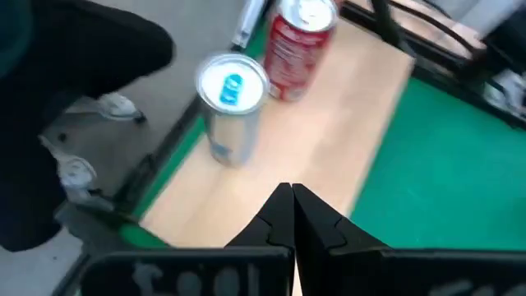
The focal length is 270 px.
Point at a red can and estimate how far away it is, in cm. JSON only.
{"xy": [304, 21], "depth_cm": 23.5}
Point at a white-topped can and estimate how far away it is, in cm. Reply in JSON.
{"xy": [231, 78], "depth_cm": 18.9}
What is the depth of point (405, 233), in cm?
35.4
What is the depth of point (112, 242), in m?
0.267
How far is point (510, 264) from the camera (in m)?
0.034
